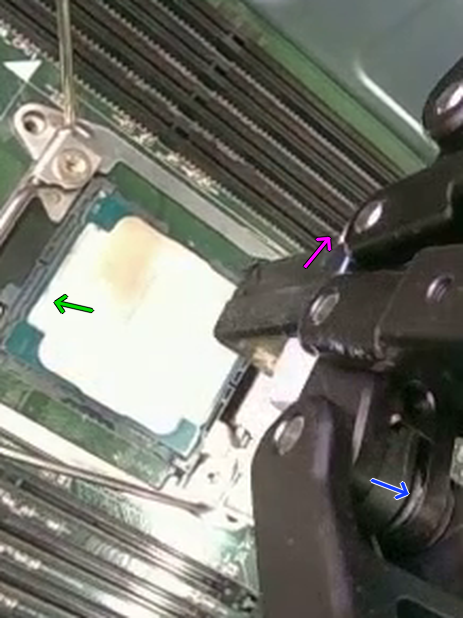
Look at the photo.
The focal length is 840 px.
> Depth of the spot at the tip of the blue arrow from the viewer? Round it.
About 4 inches.
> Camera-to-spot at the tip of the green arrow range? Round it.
The spot at the tip of the green arrow sits about 8 inches away.
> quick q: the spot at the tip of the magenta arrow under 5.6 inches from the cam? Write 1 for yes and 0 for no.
0
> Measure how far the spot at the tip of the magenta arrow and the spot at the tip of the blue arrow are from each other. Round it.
Approximately 5 inches.
